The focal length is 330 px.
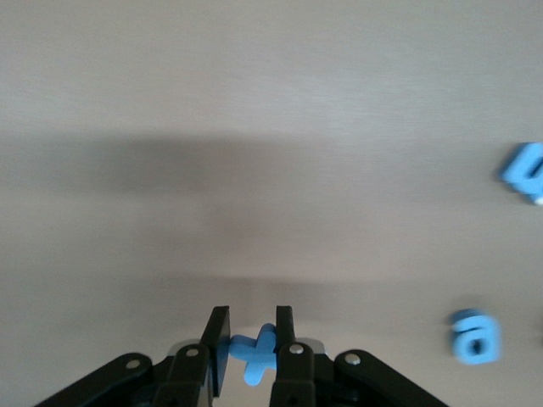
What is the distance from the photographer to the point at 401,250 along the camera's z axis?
0.190 m

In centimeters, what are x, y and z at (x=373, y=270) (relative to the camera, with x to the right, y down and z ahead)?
(5.9, 3.8, 19.2)

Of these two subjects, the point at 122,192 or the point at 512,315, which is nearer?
the point at 122,192

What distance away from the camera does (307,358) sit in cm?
11.2

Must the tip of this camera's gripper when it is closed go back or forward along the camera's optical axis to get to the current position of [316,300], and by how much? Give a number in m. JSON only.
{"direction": "forward", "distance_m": 0.032}

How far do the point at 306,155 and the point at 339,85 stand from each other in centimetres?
4.0

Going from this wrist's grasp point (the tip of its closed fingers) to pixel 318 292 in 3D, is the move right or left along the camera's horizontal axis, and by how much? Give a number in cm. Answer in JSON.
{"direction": "right", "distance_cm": 3.8}

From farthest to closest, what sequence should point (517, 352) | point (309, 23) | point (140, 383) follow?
point (517, 352), point (309, 23), point (140, 383)

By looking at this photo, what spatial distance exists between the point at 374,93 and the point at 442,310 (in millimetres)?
136

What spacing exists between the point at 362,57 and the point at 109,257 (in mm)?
177

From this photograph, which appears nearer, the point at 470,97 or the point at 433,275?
the point at 470,97

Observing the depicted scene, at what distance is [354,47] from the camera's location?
16.7 cm

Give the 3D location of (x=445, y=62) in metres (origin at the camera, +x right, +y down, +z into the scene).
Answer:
(0.090, -0.074, 0.170)

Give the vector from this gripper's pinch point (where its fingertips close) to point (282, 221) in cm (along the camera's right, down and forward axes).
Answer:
(1.6, -5.0, 2.2)

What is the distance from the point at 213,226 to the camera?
185 mm

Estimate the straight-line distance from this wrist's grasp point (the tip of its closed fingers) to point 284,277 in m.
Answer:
0.037

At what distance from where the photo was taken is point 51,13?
16.2cm

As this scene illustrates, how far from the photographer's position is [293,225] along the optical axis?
0.611ft

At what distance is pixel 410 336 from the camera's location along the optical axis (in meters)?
0.202

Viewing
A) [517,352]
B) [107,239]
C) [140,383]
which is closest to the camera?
[140,383]

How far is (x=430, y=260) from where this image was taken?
0.630 feet

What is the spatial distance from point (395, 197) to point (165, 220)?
0.130 m

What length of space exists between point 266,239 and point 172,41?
11.5 centimetres

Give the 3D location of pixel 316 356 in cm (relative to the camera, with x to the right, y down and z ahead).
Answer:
(1.6, 5.6, 12.1)

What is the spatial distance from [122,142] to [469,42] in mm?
189

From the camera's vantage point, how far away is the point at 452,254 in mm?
192
